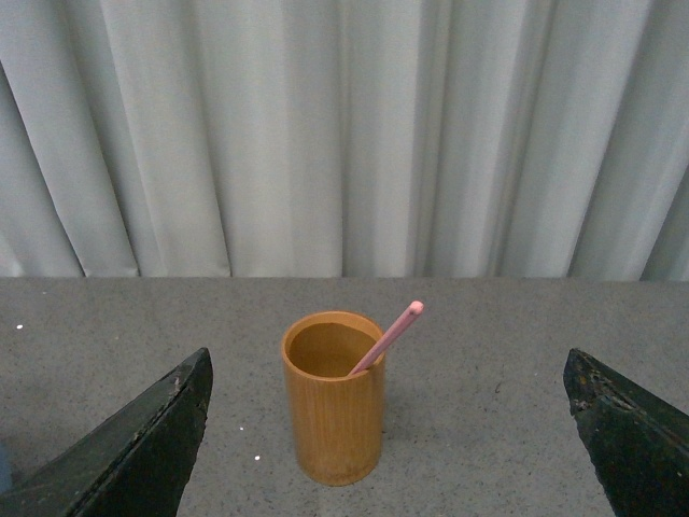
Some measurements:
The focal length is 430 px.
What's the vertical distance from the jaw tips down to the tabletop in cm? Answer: The tips are 28.6 cm up.
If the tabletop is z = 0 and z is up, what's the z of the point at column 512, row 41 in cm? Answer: It's 32.4 cm up.
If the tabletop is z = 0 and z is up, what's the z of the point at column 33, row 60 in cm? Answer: It's 30.6 cm up.
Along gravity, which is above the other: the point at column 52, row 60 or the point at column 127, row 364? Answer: The point at column 52, row 60 is higher.
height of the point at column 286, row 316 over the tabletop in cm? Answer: It's 0.0 cm up.
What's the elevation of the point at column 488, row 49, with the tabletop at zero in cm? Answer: It's 31.4 cm up.
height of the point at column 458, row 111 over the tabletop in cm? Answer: It's 23.6 cm up.
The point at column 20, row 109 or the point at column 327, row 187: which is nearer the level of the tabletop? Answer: The point at column 327, row 187 is lower.
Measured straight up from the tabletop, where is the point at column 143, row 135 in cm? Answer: It's 22.0 cm up.
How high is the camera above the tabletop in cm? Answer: It's 35.6 cm up.
